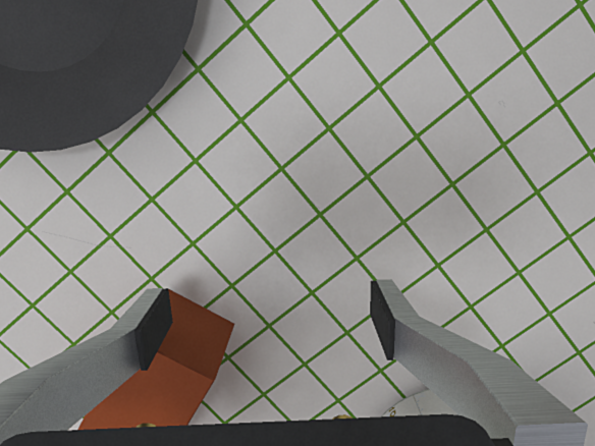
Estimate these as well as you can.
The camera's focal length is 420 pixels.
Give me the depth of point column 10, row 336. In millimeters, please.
Looks like 201 mm.
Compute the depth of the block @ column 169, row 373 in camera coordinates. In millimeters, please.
Roughly 152 mm.
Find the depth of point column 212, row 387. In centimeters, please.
I'd estimate 20.6 cm.
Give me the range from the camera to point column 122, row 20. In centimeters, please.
Close to 16.4 cm.
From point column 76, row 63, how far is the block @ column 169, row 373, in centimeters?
Just about 12.7 cm.
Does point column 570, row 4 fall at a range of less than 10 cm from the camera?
no
